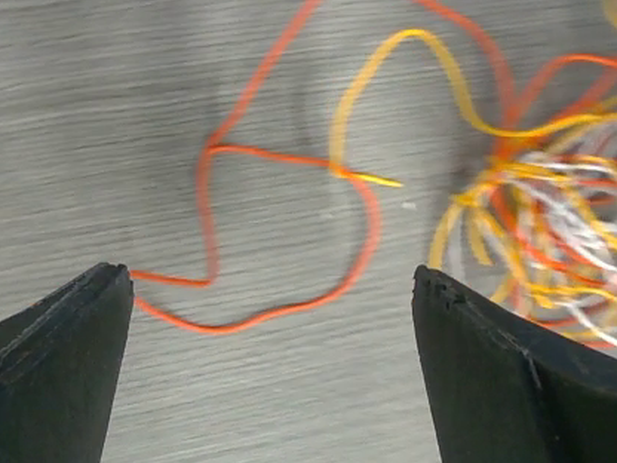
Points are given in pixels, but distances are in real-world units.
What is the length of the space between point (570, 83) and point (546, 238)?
6.3cm

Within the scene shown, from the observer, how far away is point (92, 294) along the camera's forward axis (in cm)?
12.1

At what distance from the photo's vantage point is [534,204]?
0.240m

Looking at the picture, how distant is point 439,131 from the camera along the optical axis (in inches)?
8.91

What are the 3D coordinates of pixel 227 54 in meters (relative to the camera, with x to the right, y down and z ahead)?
(-0.028, -0.061, 0.197)

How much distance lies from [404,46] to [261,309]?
114 mm

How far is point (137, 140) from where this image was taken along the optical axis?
7.82 inches

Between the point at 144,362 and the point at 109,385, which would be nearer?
the point at 109,385

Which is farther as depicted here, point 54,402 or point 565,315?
point 565,315

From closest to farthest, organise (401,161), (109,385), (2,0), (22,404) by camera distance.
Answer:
(22,404)
(109,385)
(2,0)
(401,161)

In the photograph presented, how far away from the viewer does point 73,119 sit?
191mm

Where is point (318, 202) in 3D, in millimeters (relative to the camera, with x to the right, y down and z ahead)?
(3, -11, 223)

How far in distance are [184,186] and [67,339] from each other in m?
0.111

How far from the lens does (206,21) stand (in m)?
0.192

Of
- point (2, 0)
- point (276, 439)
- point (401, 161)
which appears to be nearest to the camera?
point (2, 0)

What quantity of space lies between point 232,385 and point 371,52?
0.142m

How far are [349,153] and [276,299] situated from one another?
0.064 m

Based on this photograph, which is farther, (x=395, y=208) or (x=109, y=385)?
(x=395, y=208)

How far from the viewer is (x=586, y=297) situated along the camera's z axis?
26.4 cm

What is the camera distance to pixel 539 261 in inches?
9.89

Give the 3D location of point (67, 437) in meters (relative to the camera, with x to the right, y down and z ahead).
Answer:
(-0.044, 0.037, 0.105)

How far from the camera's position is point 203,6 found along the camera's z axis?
7.49 inches
